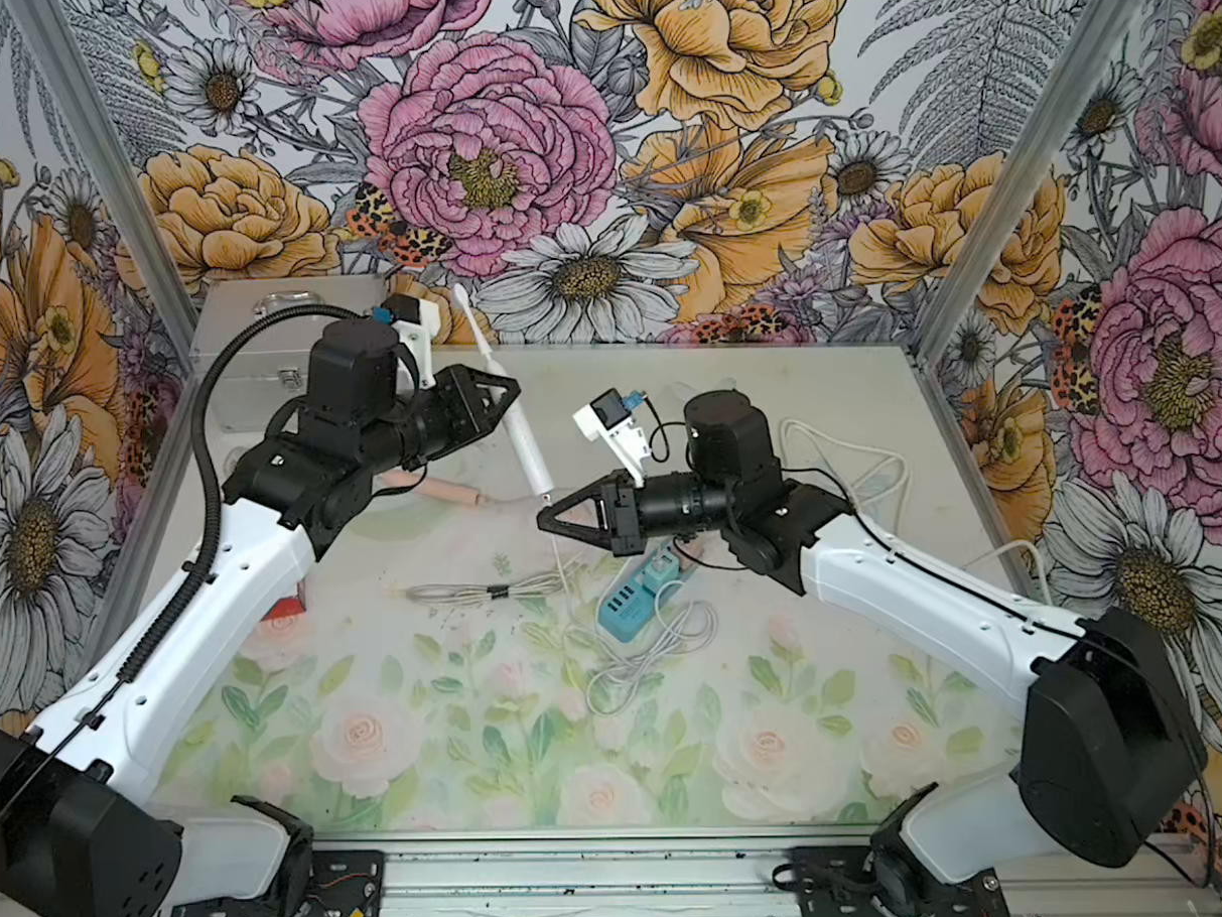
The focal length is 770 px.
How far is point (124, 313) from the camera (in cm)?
106.7
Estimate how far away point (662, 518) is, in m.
0.689
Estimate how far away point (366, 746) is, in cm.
85.2
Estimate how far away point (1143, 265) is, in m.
0.838
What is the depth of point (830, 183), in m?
1.052
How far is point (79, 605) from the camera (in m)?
0.955
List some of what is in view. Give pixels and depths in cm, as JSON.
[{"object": "teal plug adapter", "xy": [661, 571], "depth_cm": 90.0}, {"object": "white power strip cord", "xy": [890, 455], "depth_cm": 109.2}, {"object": "aluminium front rail", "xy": [456, 902], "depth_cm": 76.3}]
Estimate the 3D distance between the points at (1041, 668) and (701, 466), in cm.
28.3
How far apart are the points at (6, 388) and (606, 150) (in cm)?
76.2
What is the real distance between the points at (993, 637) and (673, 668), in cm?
47.2
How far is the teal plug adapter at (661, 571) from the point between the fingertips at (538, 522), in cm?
22.9
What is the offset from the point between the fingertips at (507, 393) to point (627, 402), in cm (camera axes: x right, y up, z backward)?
11.2, -1.0, 3.8
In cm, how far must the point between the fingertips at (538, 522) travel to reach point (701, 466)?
17.1
